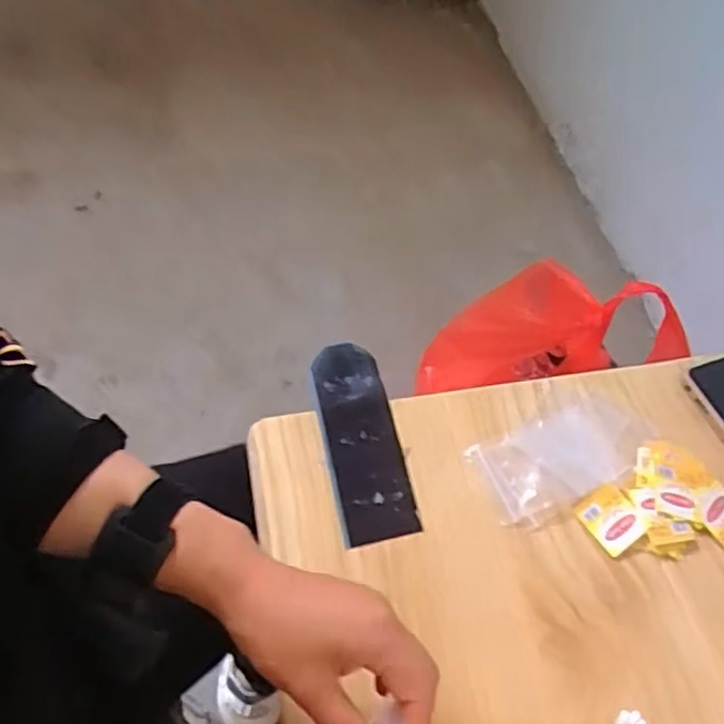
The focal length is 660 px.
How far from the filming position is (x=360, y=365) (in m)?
0.56

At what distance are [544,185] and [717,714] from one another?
1373 mm

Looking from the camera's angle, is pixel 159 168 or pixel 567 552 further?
pixel 159 168

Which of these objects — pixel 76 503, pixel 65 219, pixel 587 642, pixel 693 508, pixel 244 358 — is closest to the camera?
pixel 76 503

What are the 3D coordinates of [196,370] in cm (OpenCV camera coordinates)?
(-30.1, 1.5, 119.5)

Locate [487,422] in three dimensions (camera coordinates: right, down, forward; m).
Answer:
(0.102, 0.049, 0.544)

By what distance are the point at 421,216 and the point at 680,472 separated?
4.315ft

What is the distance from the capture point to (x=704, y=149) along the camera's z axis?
4.628 ft

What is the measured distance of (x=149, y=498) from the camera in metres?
0.35

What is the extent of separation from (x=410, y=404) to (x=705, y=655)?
27.0cm

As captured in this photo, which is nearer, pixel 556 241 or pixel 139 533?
pixel 139 533

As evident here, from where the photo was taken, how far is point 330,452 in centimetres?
52.7

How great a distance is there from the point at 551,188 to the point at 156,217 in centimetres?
94.5

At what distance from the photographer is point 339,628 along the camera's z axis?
1.110 ft

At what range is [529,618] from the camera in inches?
18.55

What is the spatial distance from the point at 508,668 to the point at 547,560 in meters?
0.08

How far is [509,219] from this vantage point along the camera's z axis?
1.66 meters

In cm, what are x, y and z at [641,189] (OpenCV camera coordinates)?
(60.8, -37.6, 142.3)

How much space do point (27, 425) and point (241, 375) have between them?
80.9 centimetres

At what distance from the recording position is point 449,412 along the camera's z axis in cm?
55.0

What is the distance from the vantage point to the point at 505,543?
497 millimetres

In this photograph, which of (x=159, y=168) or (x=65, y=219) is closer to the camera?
(x=65, y=219)

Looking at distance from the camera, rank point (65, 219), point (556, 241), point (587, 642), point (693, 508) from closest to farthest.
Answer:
point (587, 642) < point (693, 508) < point (65, 219) < point (556, 241)
